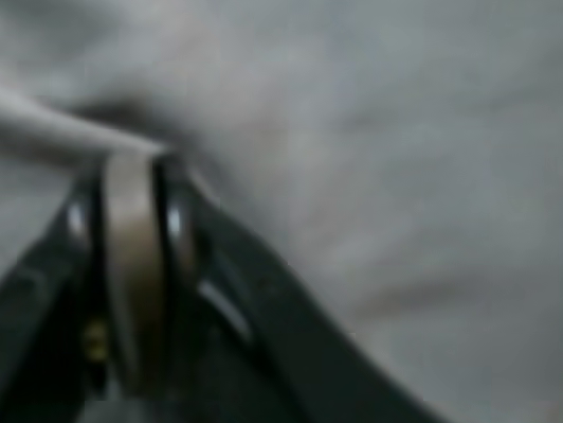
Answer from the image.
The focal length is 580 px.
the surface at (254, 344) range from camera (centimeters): 7.4
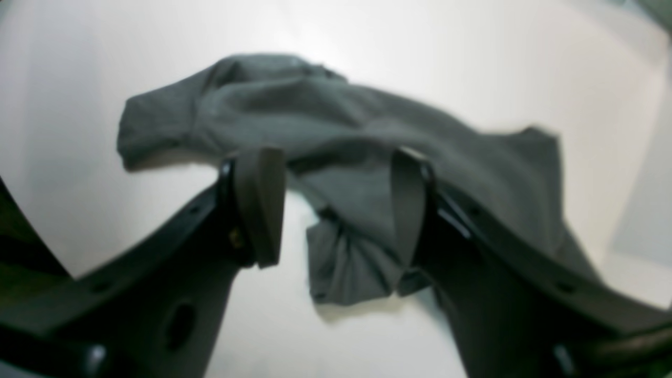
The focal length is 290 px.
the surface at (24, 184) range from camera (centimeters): 31.2
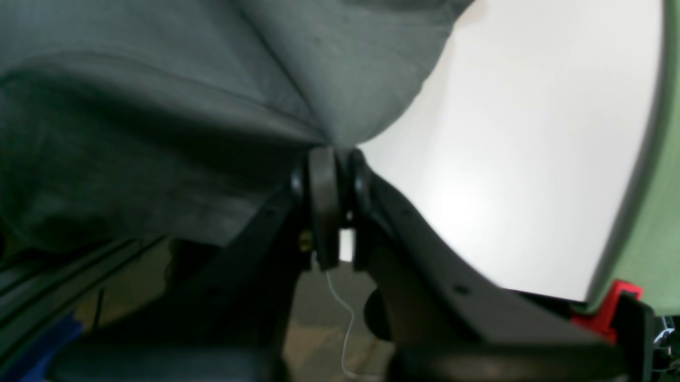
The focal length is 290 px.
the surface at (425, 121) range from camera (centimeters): 16.6
